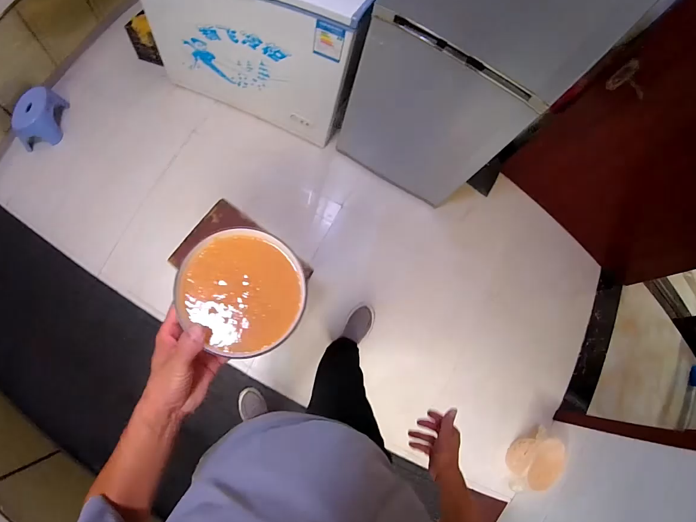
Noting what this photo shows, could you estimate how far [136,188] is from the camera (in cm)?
155.7

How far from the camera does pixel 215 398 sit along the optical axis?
136.5 cm

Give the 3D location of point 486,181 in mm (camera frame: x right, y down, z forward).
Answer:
(708, -404, 1742)

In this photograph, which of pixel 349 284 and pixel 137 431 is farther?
pixel 349 284

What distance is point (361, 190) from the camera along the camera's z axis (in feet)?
5.43

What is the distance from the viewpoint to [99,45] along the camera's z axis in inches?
60.03

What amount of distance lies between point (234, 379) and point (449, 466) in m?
1.08

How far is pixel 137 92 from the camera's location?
62.67 inches

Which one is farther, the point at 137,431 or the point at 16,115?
the point at 16,115

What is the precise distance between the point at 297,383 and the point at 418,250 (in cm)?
78.0

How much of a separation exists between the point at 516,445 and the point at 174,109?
2.40 meters

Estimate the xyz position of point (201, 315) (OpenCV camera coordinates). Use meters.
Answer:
(-0.158, 0.058, 0.374)

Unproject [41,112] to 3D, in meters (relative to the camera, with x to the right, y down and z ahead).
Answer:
(-1.505, -0.835, 1.281)

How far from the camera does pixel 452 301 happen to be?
5.188ft

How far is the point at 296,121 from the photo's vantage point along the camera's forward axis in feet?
4.97

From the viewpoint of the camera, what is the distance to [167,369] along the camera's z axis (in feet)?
1.14

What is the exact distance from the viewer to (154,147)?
5.227ft

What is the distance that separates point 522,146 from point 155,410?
1777 millimetres

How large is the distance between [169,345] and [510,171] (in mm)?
1858

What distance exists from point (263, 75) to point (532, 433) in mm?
1992
